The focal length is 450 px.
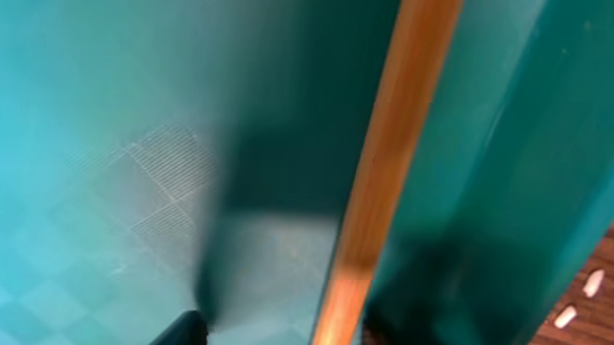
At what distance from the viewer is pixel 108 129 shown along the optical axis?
0.075 meters

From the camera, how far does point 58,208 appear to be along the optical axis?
0.084m

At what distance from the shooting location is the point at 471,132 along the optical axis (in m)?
0.072

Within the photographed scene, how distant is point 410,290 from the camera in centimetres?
8.9

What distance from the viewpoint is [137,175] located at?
80 mm

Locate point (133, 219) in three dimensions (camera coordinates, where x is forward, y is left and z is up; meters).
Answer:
(0.085, 0.033, -0.009)

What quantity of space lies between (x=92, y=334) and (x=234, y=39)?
78 mm

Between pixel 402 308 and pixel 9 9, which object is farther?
pixel 402 308

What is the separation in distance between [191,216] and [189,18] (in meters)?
0.036

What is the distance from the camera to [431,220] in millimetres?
81

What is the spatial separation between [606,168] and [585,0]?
0.021 metres

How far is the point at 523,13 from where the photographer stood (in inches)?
2.50

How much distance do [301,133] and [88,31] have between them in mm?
37

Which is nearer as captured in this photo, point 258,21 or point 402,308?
point 258,21

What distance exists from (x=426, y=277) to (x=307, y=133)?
0.037m

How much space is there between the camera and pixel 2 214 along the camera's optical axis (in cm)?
8.6

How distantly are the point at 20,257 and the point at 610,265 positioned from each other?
11.7 centimetres

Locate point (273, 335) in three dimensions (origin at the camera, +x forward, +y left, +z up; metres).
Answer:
(0.100, 0.007, -0.036)

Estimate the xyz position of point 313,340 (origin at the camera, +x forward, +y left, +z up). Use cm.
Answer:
(9.3, -0.1, -3.5)

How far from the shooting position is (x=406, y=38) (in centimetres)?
6.1

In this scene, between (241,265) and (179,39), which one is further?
(241,265)
